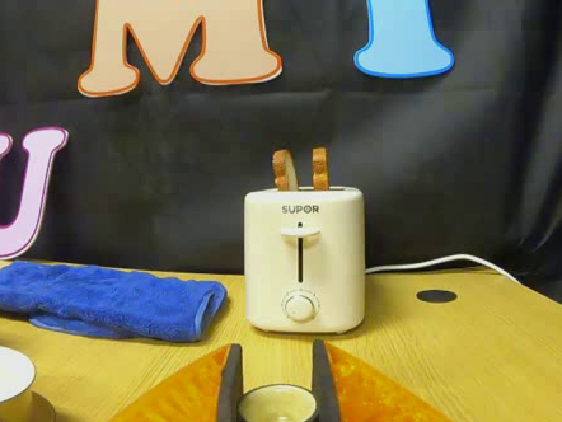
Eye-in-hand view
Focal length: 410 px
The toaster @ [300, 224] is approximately 128 millimetres in width.
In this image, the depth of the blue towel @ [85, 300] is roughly 416 millimetres.
